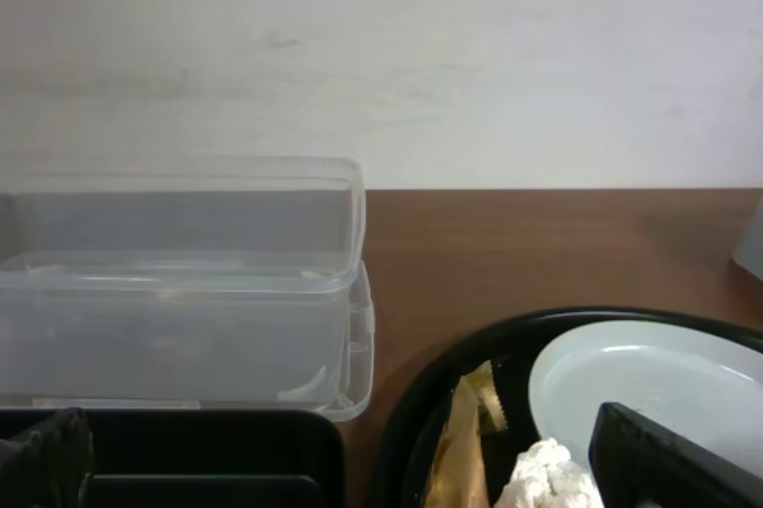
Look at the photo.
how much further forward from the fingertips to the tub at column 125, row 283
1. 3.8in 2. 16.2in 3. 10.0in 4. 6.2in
4.
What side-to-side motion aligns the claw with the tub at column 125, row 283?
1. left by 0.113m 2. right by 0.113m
1.
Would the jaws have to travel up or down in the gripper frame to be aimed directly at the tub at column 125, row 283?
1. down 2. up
1.
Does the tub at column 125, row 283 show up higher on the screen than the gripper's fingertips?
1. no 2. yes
2.
